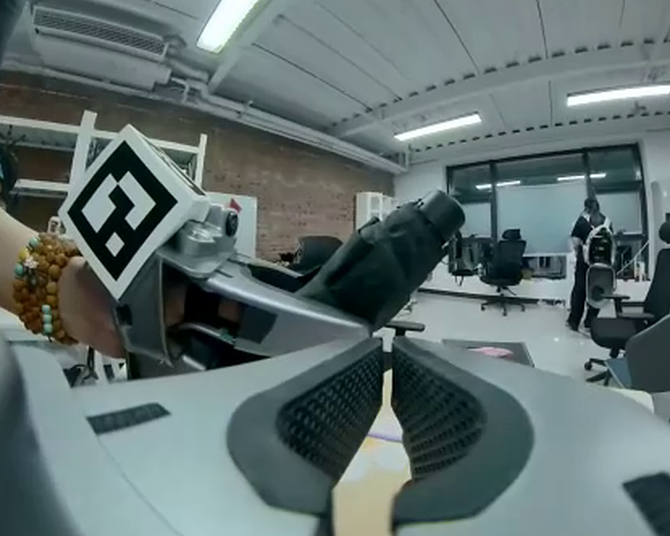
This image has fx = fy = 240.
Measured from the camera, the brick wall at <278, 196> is 3.43m away.
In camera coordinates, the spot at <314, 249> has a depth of 1.37m.
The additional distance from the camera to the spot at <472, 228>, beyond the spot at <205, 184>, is 1.28m.
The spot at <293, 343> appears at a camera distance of 0.15m.
